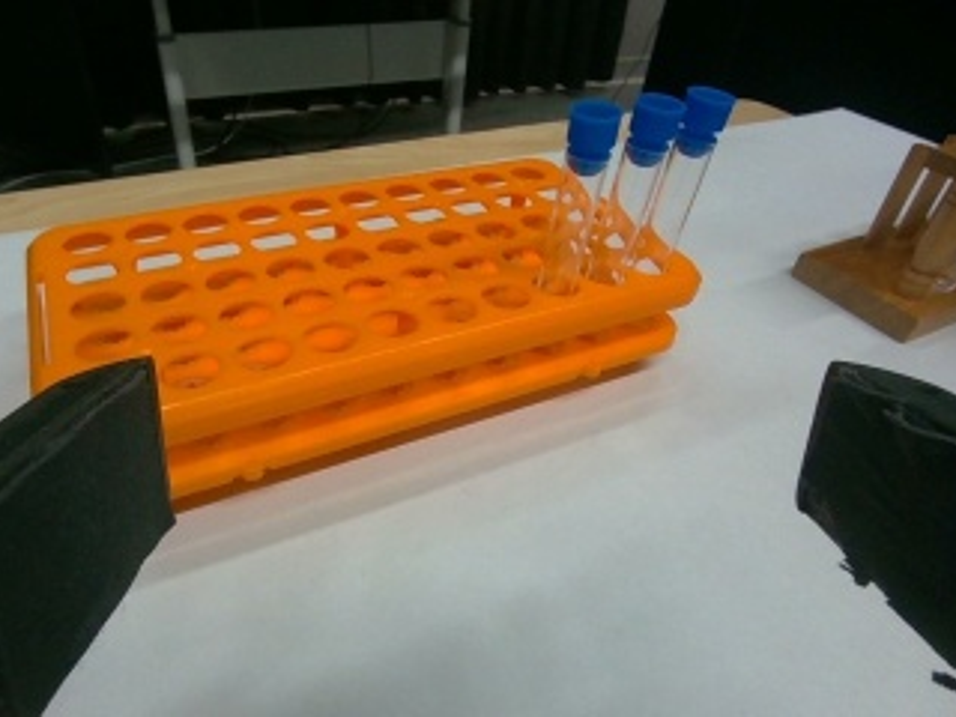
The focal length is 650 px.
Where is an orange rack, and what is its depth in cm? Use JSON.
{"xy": [336, 312], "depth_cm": 22.5}
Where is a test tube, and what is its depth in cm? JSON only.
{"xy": [596, 112], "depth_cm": 20.2}
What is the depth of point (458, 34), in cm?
171.8
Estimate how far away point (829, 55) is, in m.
1.126
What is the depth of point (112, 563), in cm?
7.2
